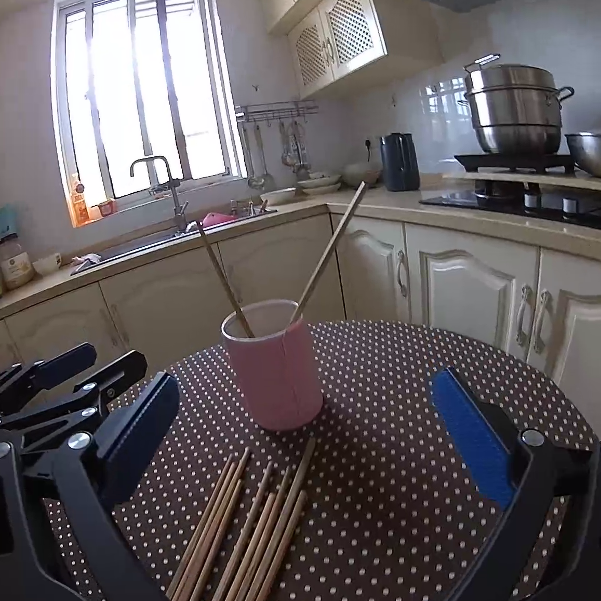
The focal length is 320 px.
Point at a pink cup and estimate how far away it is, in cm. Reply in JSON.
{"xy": [274, 364], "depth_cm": 27.8}
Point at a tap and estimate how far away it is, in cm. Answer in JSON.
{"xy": [173, 183], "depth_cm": 133.7}
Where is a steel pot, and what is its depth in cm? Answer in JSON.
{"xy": [513, 104], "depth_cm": 59.6}
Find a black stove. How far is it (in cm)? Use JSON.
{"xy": [548, 206], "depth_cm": 57.5}
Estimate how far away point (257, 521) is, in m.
0.20
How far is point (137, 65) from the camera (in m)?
1.28
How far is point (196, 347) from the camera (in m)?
1.10
